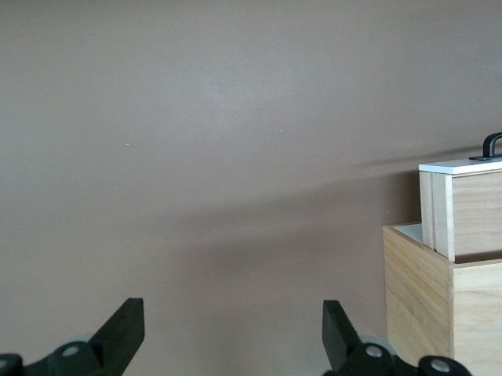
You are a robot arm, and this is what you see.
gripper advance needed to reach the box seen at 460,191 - 285 millimetres
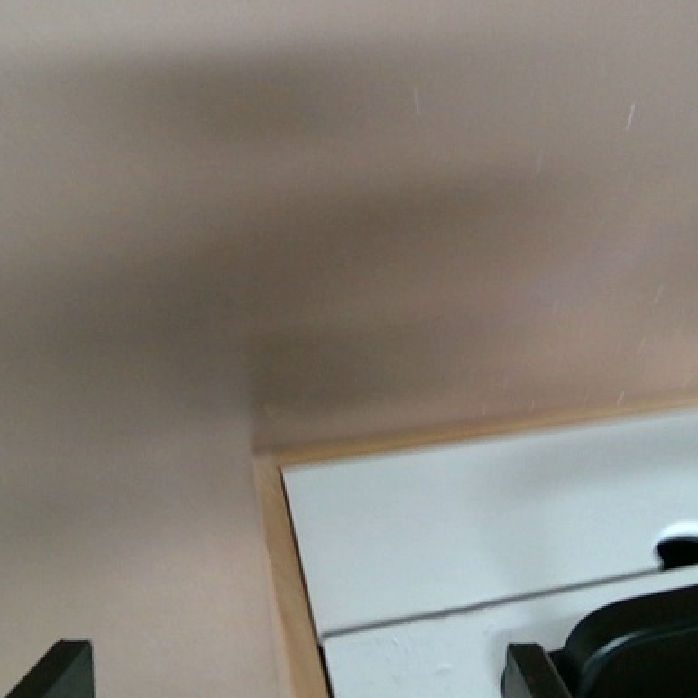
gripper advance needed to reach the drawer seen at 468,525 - 133 millimetres
